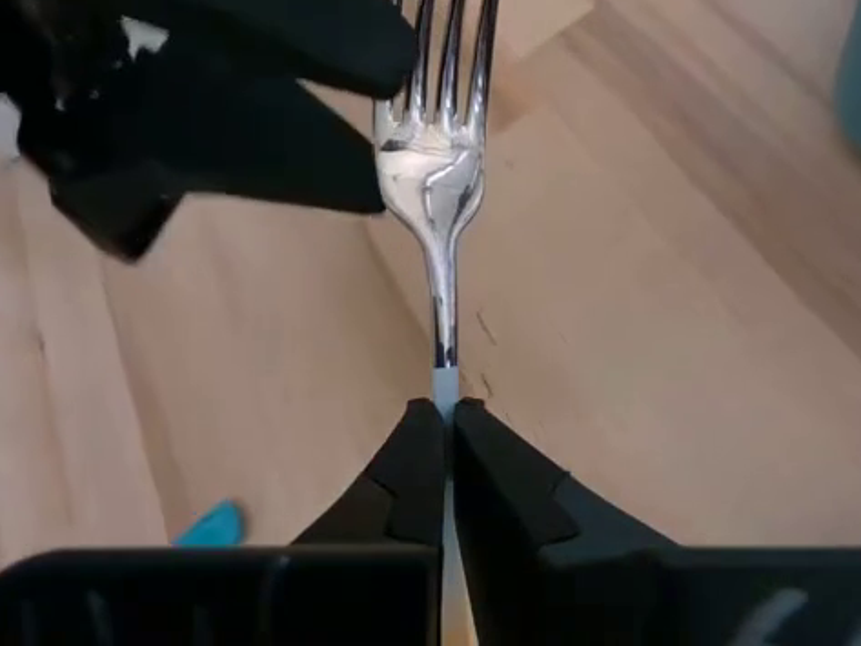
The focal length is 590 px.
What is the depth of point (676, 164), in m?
0.216
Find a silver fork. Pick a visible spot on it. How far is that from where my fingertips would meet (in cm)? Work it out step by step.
Where the fingertips would meet: at (453, 422), depth ≈ 10.9 cm
Silver fork: at (430, 142), depth ≈ 10.6 cm
Forward = object depth - fingertip depth = 10.6 - 10.9 = -0.3 cm
Right of the fingertips ≈ -0.4 cm
Down from the fingertips ≈ -5.1 cm
Distance = √(forward² + right² + down²) = √((-0.3)² + (-0.4)² + (-5.1)²) = 5.1 cm
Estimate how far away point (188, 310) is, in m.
0.284
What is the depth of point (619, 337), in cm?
20.4
